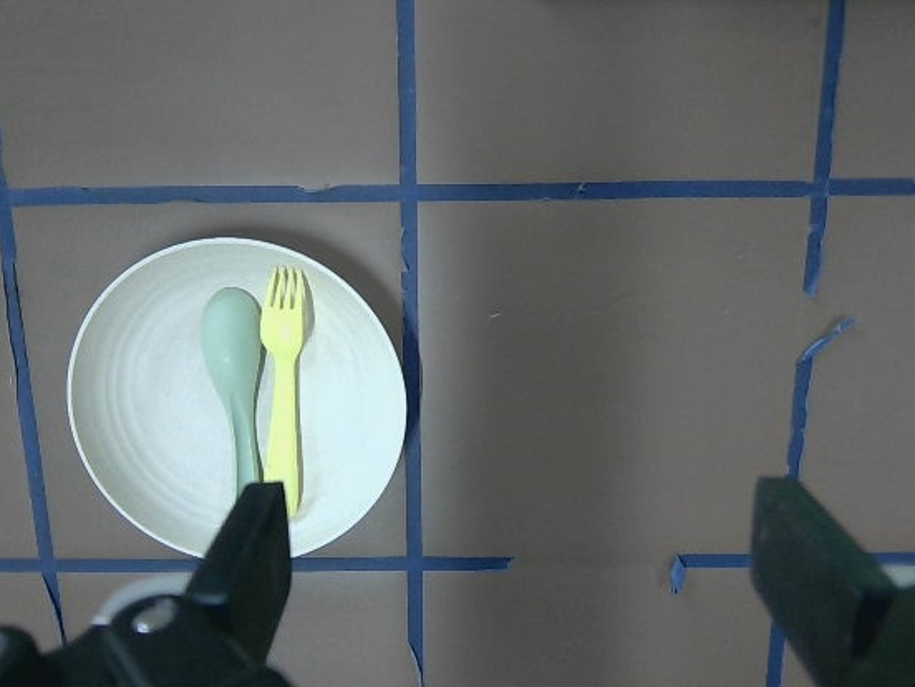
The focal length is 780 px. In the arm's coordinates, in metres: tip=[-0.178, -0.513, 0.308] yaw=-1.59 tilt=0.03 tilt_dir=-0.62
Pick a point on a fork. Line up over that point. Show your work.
Fork: at (285, 299)
Where the gripper would land: (486, 285)
Offset right in the picture ≈ -0.116 m
Offset up in the picture ≈ -0.003 m
Picture right, in the arm's axes = (cos(yaw), sin(yaw)) = (cos(-1.59), sin(-1.59)) = (-0.019, -1.000)
Picture up, in the arm's axes = (-sin(yaw), cos(yaw)) = (1.000, -0.019)
Move = offset right × picture right + offset up × picture up = -0.116 × (-0.019, -1.000) + (-0.003) × (1.000, -0.019) = (-0.001, 0.116) m
Target = tip + move = (-0.178, -0.513) + (-0.001, 0.116) = (-0.179, -0.397) m
Length of the move = √((-0.001)² + 0.116²) = 0.116 m
Lined up to begin with (within 0.02 m)? 0.116 ≥ 0.02, so no
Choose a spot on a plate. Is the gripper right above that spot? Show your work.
Plate: at (148, 423)
Where the gripper would land: (486, 285)
Offset right in the picture ≈ -0.209 m
Offset up in the picture ≈ -0.082 m
Picture right, in the arm's axes = (cos(yaw), sin(yaw)) = (cos(-1.59), sin(-1.59)) = (-0.019, -1.000)
Picture up, in the arm's axes = (-sin(yaw), cos(yaw)) = (1.000, -0.019)
Move = offset right × picture right + offset up × picture up = -0.209 × (-0.019, -1.000) + (-0.082) × (1.000, -0.019) = (-0.078, 0.211) m
Target = tip + move = (-0.178, -0.513) + (-0.078, 0.211) = (-0.256, -0.302) m
Length of the move = √((-0.078)² + 0.211²) = 0.225 m
Lined up (within 0.02 m)? 0.225 ≥ 0.02, so no
